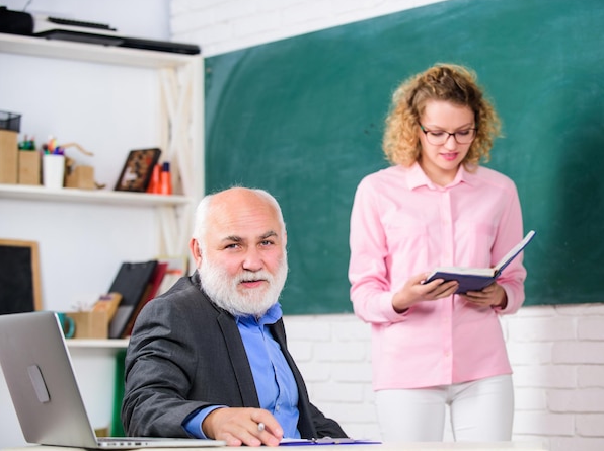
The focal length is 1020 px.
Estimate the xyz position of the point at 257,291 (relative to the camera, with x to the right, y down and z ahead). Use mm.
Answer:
(-100, 149, 2310)

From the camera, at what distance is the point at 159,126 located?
198 inches

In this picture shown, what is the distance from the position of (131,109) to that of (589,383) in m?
2.61

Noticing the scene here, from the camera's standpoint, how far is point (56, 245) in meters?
4.73

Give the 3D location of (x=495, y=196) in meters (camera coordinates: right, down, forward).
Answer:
(0.60, -0.09, 3.17)

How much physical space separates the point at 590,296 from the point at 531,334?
279 millimetres

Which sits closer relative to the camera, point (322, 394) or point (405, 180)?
point (405, 180)

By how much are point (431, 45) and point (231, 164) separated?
118 centimetres

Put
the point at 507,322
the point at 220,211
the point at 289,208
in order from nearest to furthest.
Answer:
the point at 220,211 → the point at 507,322 → the point at 289,208

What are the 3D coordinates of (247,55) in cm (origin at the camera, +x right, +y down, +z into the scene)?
(-25, -79, 473)

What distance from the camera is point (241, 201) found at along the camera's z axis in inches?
92.9

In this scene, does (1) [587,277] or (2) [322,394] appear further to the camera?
(2) [322,394]

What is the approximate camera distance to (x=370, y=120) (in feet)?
13.9

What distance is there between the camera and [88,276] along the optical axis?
15.7 ft

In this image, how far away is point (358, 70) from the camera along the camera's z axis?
431 cm

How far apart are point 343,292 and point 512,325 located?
0.82 meters

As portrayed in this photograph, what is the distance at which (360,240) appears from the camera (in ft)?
10.3

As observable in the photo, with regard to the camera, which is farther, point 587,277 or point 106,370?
point 106,370

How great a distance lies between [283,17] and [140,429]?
3092 mm

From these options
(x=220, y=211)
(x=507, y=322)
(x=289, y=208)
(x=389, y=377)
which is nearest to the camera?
(x=220, y=211)

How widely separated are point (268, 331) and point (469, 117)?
3.59 feet

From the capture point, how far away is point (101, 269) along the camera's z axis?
4.84 metres

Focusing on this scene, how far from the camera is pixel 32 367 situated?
170 centimetres
